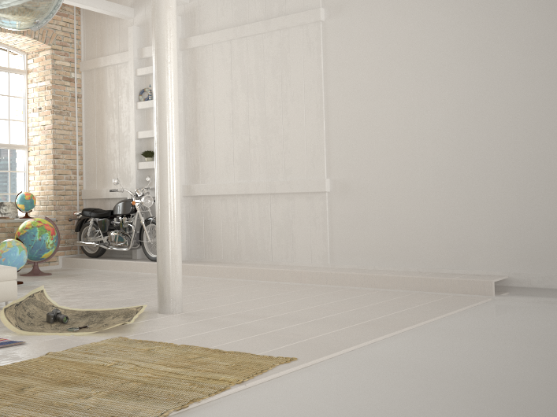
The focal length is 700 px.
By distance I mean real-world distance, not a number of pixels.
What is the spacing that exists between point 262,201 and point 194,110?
1.81 meters

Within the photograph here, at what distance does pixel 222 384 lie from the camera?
3982 mm

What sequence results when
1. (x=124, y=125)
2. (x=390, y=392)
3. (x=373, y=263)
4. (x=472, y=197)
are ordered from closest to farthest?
(x=390, y=392) < (x=472, y=197) < (x=373, y=263) < (x=124, y=125)

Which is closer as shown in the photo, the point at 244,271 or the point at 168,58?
the point at 168,58

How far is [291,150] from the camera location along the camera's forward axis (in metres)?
9.66

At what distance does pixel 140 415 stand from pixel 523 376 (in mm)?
2331

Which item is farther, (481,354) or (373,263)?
(373,263)

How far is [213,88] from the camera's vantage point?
1033 centimetres

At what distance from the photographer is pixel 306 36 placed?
374 inches

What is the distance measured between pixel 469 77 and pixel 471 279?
2.30m

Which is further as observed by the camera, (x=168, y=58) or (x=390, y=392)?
(x=168, y=58)

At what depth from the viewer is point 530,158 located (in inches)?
322

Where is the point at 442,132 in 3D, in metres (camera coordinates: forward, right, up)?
(8.65, 1.86, 0.89)

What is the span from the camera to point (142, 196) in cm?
1045

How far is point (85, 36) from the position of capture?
38.6 ft

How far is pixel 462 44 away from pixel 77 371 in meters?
6.14

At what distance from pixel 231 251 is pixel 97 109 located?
3597 mm

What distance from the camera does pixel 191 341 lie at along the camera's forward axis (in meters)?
5.24

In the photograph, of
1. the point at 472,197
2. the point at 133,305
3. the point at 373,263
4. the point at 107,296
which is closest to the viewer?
the point at 133,305

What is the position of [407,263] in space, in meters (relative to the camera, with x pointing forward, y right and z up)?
(8.90, 1.50, -0.65)

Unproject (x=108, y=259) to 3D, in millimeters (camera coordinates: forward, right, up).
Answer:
(10921, -2673, -818)

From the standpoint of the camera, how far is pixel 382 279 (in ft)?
27.7

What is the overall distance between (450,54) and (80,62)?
624 centimetres
